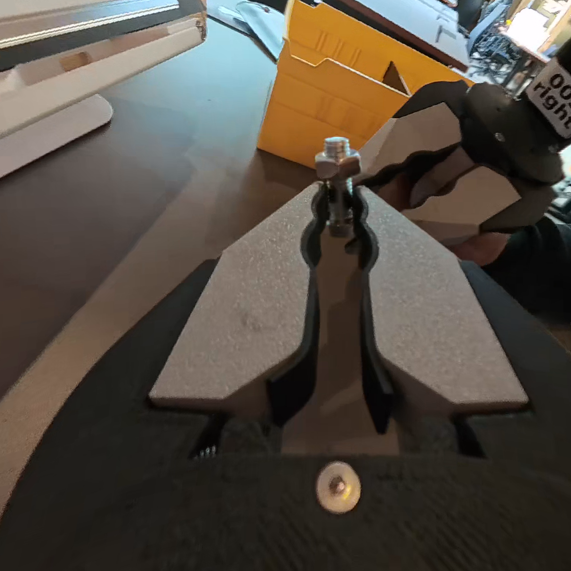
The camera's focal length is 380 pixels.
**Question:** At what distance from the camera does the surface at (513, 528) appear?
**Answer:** 0.048 m

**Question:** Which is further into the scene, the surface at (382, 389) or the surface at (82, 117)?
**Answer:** The surface at (82, 117)

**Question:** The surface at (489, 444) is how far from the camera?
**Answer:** 0.059 m

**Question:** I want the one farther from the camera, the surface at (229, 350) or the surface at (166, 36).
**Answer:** The surface at (166, 36)

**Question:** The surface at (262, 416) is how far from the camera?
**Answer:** 0.076 m

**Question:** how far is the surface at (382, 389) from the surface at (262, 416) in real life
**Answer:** 0.023 m

